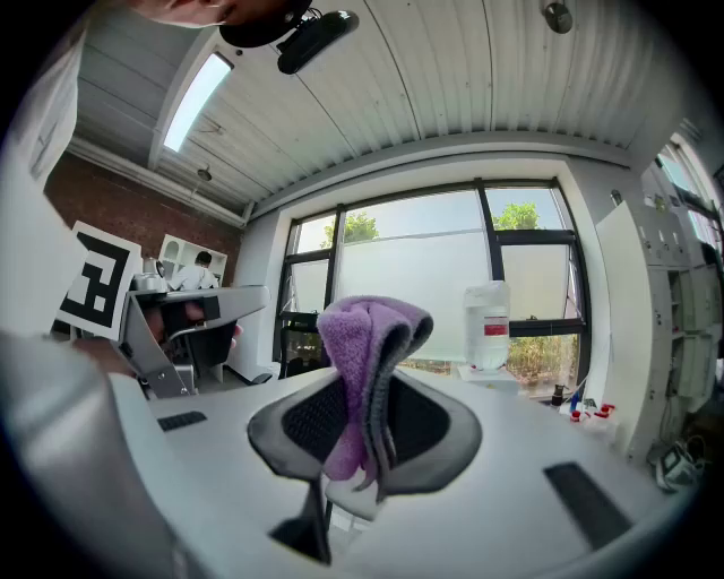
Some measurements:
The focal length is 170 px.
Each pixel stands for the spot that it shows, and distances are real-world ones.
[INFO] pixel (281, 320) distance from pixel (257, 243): 1.3 m
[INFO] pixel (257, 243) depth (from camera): 2.4 m
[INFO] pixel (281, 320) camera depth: 2.2 m
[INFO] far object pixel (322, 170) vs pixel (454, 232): Pixel (322, 170)
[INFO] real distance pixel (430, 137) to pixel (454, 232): 1.0 m
